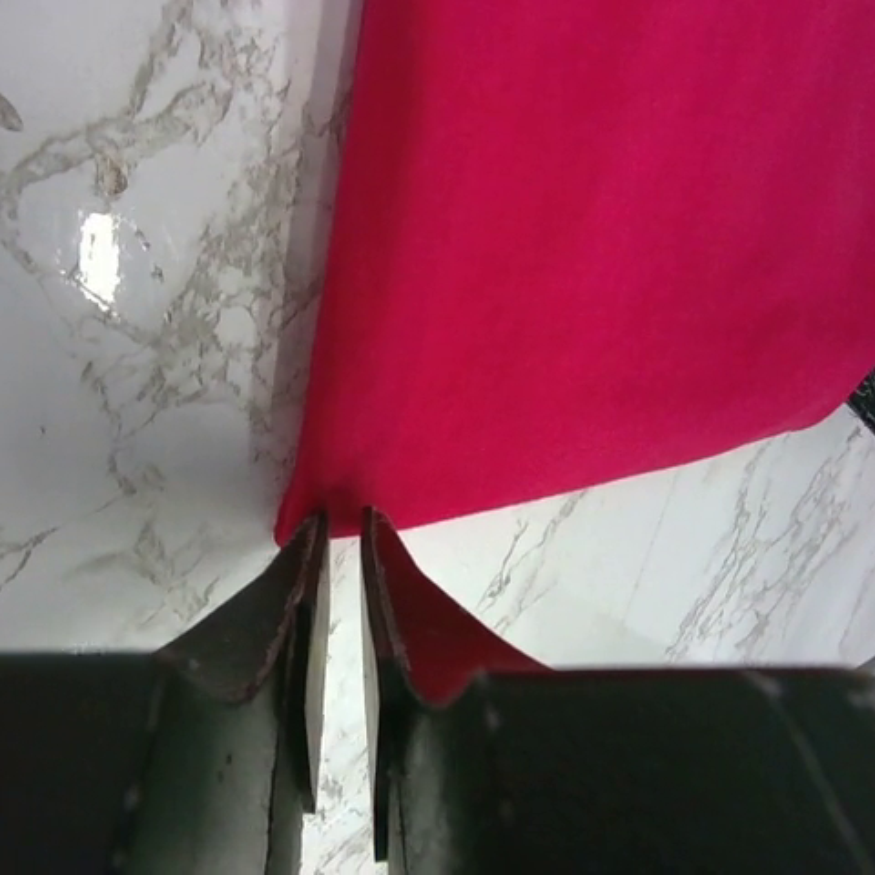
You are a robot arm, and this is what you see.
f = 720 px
How far in the gripper's pointing direction does the cloth @ column 613, row 256 lie beyond the fingertips?
a: 2.4 inches
b: 3.9 inches
c: 1.5 inches
=> a
The cloth @ column 613, row 256 sideways from the fingers: how far?
a: 2.6 inches to the left
b: 2.6 inches to the right
=> b
